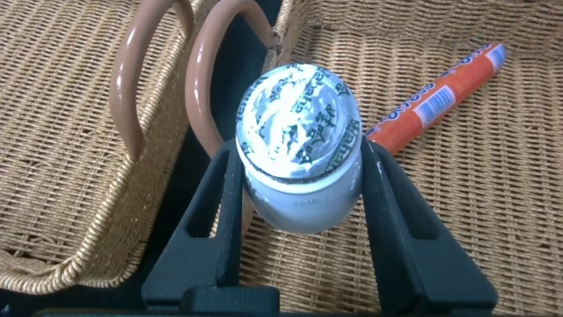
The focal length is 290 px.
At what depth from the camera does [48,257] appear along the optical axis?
229 mm

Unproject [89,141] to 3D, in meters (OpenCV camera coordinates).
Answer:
(-0.179, -0.019, 0.268)

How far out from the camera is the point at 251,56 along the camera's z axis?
0.307 metres

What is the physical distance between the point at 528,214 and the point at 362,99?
165 millimetres

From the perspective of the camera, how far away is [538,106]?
0.863ft

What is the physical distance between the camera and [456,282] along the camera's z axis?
65 millimetres

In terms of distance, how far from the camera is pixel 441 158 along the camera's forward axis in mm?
250

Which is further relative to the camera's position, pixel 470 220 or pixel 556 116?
pixel 556 116

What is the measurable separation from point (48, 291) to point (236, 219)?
15.3cm

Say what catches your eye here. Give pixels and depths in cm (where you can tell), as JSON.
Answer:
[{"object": "orange sausage stick", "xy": [440, 88], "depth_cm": 24.4}, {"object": "white foil-capped drink bottle", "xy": [299, 132]}]

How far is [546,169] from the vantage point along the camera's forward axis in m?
0.241

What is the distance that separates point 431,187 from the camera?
241 mm

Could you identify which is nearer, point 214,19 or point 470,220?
point 214,19

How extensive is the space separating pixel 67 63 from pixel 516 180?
448 millimetres

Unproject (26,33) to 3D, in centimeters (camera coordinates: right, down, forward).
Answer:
(-28.2, -14.2, 31.6)

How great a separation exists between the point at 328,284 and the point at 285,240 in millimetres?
46

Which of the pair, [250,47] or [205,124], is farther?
[250,47]

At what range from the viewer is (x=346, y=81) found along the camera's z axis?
11.24 inches
